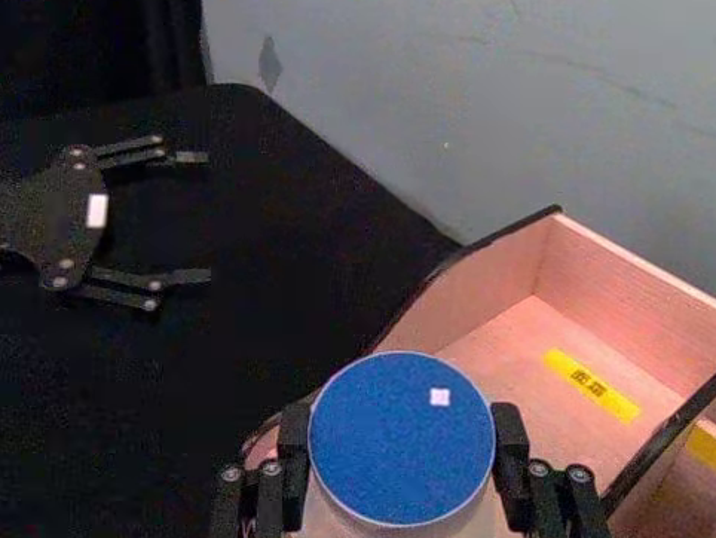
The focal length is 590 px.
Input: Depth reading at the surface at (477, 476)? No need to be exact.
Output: about 14 cm
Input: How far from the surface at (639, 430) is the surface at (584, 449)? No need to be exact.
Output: about 3 cm
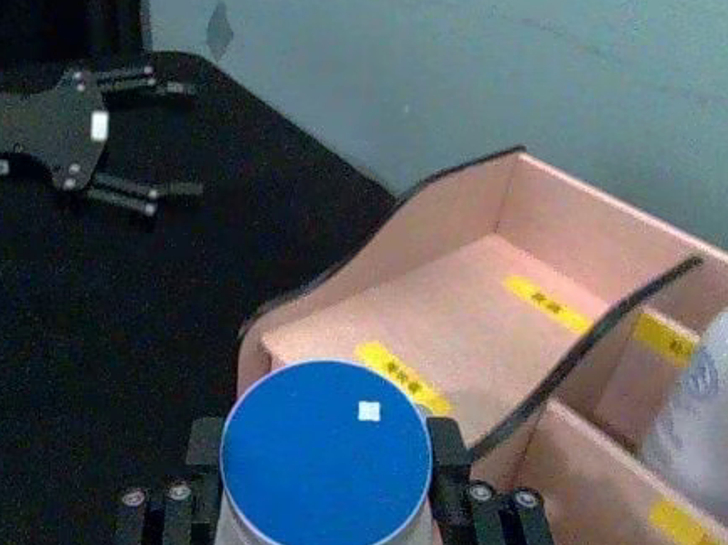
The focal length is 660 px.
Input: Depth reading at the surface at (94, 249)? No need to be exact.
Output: about 48 cm
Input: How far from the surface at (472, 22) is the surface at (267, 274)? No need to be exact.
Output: about 24 cm
